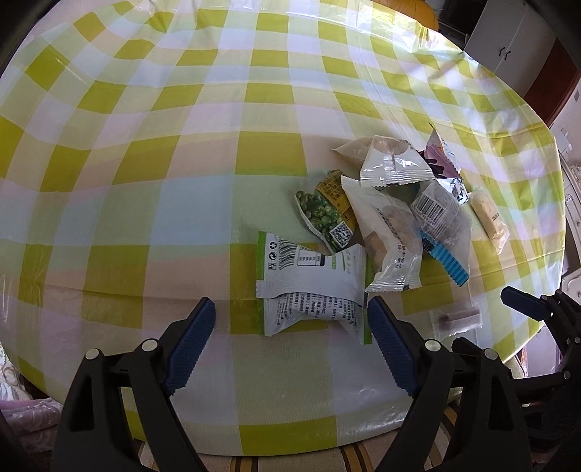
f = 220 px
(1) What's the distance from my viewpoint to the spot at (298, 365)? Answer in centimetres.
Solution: I'd estimate 12 cm.
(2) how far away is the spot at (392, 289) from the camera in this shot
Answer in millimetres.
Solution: Roughly 127 mm from the viewpoint.
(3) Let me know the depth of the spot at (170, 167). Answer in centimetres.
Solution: Depth: 16 cm.
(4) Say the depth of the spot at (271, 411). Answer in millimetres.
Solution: 101 mm, roughly.
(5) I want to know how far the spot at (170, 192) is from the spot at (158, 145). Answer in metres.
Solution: 0.06 m
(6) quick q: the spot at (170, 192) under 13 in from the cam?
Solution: yes
